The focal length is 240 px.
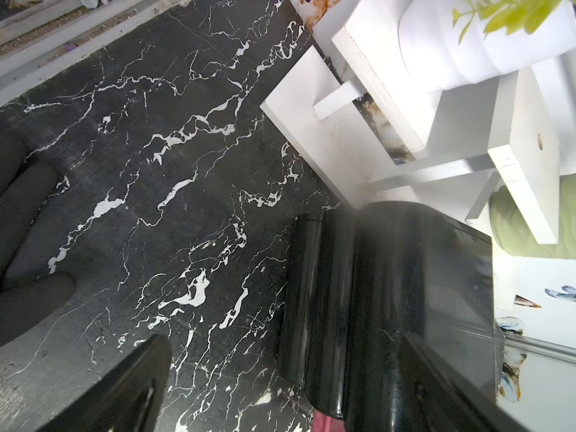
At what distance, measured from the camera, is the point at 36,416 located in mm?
203

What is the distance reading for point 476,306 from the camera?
0.818 feet

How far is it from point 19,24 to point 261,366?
1.416 feet

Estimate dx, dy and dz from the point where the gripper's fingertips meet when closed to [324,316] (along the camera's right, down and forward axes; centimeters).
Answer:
(3.9, 5.1, 16.4)

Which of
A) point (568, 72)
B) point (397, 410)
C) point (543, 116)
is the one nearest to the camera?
point (397, 410)

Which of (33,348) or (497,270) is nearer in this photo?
(33,348)

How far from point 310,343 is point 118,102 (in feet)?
1.052

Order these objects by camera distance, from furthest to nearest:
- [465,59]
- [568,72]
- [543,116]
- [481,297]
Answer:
1. [568,72]
2. [543,116]
3. [481,297]
4. [465,59]

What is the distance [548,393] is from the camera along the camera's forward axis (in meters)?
0.671

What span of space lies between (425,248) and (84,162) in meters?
0.330

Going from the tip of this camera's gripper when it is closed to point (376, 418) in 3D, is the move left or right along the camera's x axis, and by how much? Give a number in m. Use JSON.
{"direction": "right", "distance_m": 0.069}

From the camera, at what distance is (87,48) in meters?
0.246

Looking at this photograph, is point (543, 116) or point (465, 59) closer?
point (465, 59)

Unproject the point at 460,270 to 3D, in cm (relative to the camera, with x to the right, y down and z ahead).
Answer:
(16.9, 4.9, 24.0)

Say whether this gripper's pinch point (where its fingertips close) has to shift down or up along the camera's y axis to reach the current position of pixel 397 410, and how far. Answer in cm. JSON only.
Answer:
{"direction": "down", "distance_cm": 9.0}

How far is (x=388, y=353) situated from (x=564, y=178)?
31.9 centimetres

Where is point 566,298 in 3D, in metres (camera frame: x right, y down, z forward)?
(0.640, 0.177, 0.567)

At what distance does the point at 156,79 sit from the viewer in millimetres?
275

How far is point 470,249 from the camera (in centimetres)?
25.4

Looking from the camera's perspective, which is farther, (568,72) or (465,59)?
(568,72)

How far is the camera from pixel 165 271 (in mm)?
264

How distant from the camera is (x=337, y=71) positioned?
1.498 ft

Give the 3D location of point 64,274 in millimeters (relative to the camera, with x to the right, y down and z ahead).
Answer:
(-181, 44, 194)

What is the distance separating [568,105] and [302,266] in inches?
16.51

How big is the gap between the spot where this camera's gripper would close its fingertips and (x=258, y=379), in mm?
263

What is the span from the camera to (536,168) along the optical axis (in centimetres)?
25.0

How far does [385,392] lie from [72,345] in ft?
0.896
